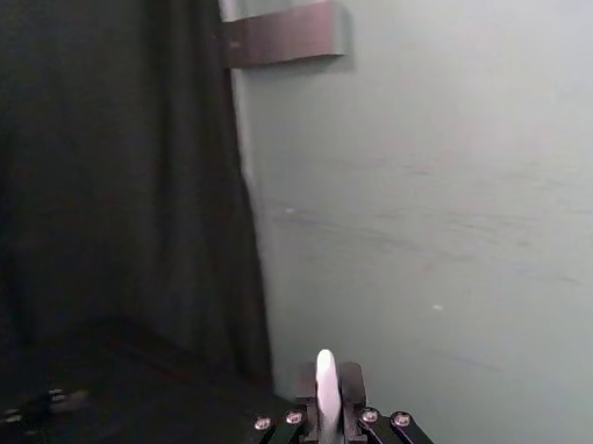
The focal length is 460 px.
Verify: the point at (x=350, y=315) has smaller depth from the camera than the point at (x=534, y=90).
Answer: no
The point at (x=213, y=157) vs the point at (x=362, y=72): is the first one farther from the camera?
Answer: yes
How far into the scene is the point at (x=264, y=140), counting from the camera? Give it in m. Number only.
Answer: 0.941
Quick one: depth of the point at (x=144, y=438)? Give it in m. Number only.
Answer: 0.604
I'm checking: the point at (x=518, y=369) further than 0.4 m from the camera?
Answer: yes
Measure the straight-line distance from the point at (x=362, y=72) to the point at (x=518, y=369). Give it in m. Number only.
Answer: 0.541
